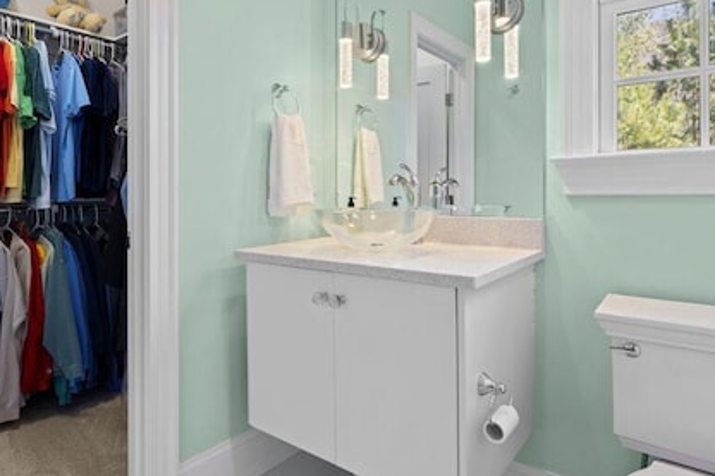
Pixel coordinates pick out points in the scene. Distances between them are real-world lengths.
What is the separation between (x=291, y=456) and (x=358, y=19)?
1.87 m

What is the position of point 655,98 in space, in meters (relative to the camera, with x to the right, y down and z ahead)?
(0.91, -0.43, 1.47)

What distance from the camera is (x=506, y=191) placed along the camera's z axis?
1.70m

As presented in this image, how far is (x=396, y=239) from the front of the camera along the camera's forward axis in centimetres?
166

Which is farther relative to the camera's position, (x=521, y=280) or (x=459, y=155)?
(x=459, y=155)

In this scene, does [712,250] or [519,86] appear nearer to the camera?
[712,250]

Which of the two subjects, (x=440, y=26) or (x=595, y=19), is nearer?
(x=595, y=19)

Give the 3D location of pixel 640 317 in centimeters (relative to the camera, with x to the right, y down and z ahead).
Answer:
(72, 20, 129)

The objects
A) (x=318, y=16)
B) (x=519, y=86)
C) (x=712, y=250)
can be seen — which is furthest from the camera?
(x=318, y=16)

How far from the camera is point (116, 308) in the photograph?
2559 mm

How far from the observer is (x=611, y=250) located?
1.51 meters

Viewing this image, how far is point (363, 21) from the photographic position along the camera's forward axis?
6.61 ft

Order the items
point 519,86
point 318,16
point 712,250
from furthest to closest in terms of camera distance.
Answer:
point 318,16, point 519,86, point 712,250

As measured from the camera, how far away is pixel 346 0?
80.2 inches

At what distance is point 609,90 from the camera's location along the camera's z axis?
1.52 m

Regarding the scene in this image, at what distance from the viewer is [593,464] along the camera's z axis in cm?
160

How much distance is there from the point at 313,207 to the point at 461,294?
3.30 ft

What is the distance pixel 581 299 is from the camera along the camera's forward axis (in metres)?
1.57

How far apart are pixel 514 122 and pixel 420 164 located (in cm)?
41

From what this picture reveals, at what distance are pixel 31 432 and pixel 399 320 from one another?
1978 mm

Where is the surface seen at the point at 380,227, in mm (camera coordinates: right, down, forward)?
(76, -41, 1639)

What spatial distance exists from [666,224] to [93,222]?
9.18 ft

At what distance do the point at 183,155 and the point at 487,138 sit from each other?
3.52 feet
